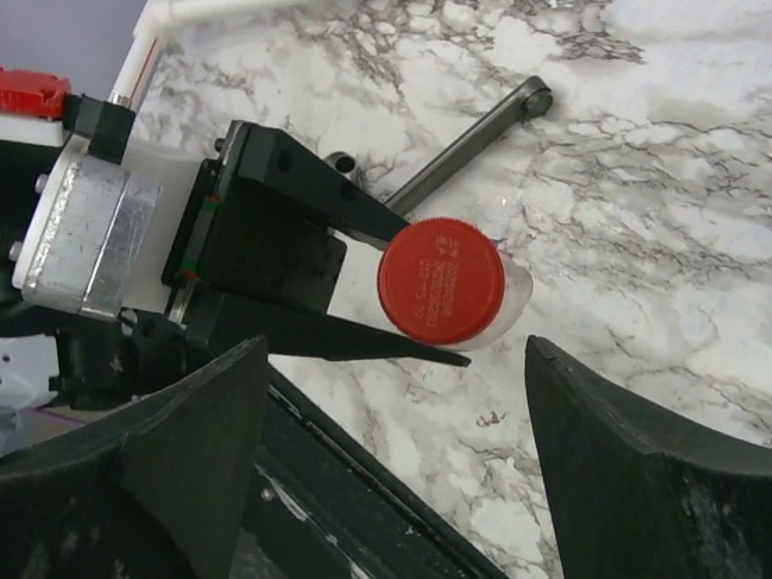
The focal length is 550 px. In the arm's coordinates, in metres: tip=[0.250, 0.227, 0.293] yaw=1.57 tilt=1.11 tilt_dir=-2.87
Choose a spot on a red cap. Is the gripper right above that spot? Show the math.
Red cap: at (440, 282)
Spot straight below the gripper: (427, 350)
Error right in the picture ≈ 0.006 m
Error up in the picture ≈ 0.021 m
Picture right, in the arm's axes = (cos(yaw), sin(yaw)) = (cos(1.57), sin(1.57)) = (0.001, 1.000)
Picture up, in the arm's axes = (-sin(yaw), cos(yaw)) = (-1.000, 0.001)
Move = error right · picture right + error up · picture up = 0.006 · (0.001, 1.000) + 0.021 · (-1.000, 0.001) = (-0.021, 0.006) m
Goal = tip + move = (0.250, 0.227) + (-0.021, 0.006) = (0.229, 0.233) m
Distance to move = √((-0.021)² + 0.006²) = 0.022 m
Lined up (within 0.02 m)? 0.022 ≥ 0.02, so no
